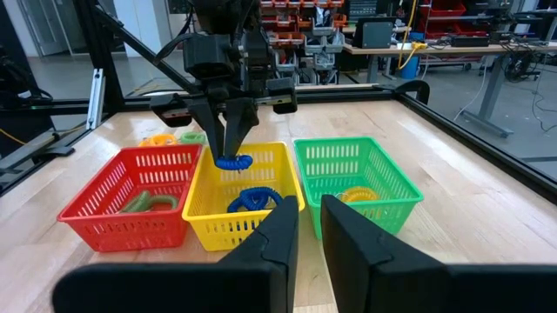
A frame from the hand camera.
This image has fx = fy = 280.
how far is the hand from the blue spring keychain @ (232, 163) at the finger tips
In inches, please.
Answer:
roughly 8.4 inches
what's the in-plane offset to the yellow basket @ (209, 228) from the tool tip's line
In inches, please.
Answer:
Adjust 3.0 inches left and 3.7 inches down.
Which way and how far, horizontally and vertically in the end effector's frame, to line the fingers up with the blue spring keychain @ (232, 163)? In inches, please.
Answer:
You'd move 2.5 inches left and 2.3 inches down.
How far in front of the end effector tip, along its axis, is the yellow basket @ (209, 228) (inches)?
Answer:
That'd be 4.8 inches.
